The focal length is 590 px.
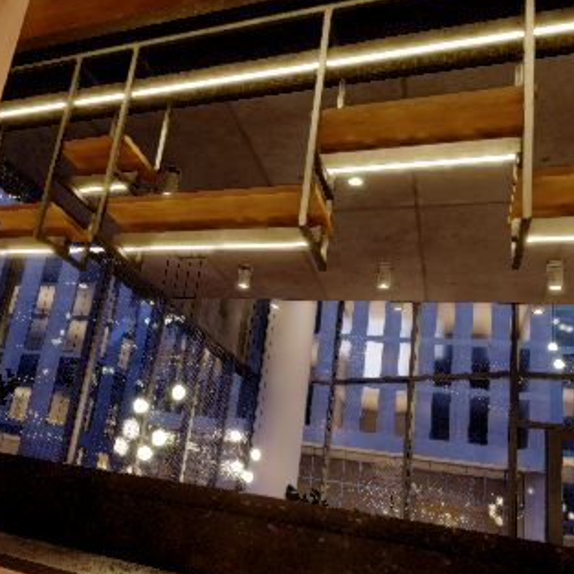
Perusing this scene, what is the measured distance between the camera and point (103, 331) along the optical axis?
151ft

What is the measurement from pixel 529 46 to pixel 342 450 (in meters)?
37.6

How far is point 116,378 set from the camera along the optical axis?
50709 mm

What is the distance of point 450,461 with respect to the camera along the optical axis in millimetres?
35883

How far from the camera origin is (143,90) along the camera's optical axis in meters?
3.61

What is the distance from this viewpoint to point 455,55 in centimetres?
341

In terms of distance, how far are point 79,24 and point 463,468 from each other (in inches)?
1539

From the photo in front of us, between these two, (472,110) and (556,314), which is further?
(556,314)

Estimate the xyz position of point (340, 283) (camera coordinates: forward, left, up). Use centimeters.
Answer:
(927, -73, 2)

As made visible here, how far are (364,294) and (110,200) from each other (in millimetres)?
6874

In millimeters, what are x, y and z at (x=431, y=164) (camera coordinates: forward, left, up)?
(2960, -641, 558)

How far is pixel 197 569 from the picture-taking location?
251 centimetres

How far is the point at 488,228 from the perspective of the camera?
23.9 feet

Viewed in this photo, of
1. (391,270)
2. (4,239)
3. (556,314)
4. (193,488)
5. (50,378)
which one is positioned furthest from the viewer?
(556,314)

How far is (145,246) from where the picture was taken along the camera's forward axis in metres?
3.15

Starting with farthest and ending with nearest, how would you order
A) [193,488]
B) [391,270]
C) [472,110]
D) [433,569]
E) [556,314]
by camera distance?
[556,314] > [391,270] > [472,110] > [193,488] > [433,569]

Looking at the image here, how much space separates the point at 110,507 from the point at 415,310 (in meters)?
12.7

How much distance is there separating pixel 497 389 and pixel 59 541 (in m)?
36.0

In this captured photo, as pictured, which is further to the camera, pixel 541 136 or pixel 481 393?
pixel 481 393

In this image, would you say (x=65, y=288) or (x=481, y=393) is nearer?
(x=481, y=393)

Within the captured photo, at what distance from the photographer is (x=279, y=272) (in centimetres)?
911

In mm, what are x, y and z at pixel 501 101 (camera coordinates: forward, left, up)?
(2779, -876, 773)

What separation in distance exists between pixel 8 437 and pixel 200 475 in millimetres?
17643
